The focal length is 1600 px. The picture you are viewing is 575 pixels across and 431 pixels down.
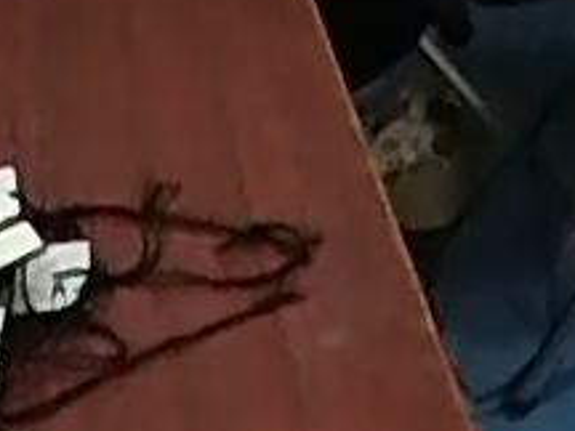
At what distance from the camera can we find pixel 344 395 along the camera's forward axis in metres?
0.515

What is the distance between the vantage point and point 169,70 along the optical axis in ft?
2.167

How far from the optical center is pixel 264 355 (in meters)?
0.529

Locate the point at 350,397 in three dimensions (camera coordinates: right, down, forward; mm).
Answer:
(20, 58, 514)

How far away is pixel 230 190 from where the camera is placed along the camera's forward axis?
2.000 ft

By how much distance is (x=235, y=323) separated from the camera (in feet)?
1.780

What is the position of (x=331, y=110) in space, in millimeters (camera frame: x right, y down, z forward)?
(17, -42, 638)

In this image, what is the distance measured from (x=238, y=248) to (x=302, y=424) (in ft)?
0.293

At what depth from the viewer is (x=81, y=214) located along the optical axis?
0.586m

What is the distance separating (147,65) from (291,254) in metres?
0.134

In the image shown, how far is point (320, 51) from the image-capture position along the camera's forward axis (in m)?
0.669

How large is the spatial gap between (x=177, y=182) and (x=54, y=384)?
124 mm

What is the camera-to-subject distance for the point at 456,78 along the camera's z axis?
5.856 feet

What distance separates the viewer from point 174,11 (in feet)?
2.277

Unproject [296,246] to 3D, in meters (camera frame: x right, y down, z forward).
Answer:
(0.003, 0.011, 0.571)
